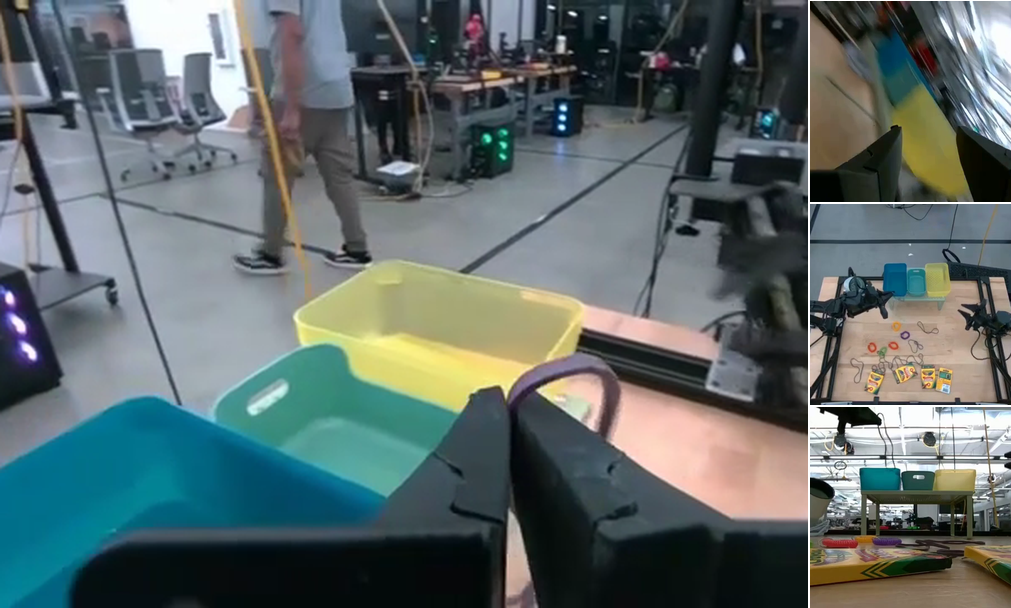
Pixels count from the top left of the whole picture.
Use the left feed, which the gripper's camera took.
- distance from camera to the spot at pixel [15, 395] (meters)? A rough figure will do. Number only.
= 2.16
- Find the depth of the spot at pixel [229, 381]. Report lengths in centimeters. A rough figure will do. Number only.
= 221
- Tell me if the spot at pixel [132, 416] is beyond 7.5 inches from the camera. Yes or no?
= yes
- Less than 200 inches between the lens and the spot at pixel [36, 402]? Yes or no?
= yes
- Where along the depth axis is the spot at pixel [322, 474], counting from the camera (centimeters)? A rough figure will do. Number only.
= 25
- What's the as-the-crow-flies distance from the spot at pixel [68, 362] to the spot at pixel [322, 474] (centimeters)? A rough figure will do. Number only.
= 255
